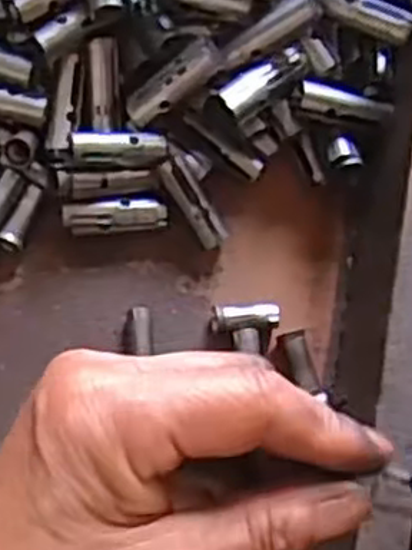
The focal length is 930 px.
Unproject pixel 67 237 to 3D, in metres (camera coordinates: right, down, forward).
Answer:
(-0.053, -0.015, 0.362)

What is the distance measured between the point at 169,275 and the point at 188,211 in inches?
1.03

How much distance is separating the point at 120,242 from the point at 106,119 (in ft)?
0.151

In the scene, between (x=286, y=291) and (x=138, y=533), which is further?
(x=286, y=291)

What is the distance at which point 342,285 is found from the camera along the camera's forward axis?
37.4 cm

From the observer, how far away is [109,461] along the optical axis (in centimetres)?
20.7

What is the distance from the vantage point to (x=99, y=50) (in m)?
0.358

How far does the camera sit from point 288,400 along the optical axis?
0.222 metres

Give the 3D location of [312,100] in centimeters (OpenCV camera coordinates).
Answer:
(3.8, -6.2, 35.6)

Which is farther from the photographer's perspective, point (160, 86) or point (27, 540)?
point (160, 86)

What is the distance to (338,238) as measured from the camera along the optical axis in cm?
37.9

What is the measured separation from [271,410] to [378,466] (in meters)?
0.038

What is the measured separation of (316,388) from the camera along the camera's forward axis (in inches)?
14.02

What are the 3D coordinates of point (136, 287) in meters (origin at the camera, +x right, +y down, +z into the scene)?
(-0.027, 0.005, 0.363)

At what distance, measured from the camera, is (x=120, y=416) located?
8.23 inches

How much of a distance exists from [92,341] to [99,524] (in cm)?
15.1

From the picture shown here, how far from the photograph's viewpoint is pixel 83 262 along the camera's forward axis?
363 millimetres

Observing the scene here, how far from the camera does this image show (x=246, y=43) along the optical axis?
35.4cm

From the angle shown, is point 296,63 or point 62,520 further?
point 296,63

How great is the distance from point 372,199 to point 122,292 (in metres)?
0.101

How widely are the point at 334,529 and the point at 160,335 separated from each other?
138 millimetres
